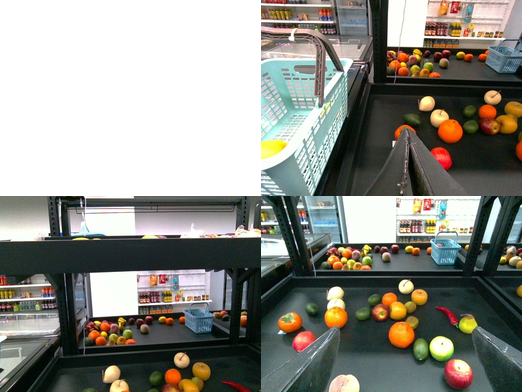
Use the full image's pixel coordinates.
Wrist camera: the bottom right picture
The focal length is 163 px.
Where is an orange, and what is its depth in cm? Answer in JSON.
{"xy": [401, 334], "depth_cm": 60.2}
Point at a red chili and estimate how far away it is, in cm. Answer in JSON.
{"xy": [447, 314], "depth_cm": 79.0}
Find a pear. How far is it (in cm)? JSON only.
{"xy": [468, 323], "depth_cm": 67.3}
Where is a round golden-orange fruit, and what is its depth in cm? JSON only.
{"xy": [398, 311], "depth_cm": 75.4}
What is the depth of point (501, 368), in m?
0.08
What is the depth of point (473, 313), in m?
0.81
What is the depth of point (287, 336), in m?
0.68
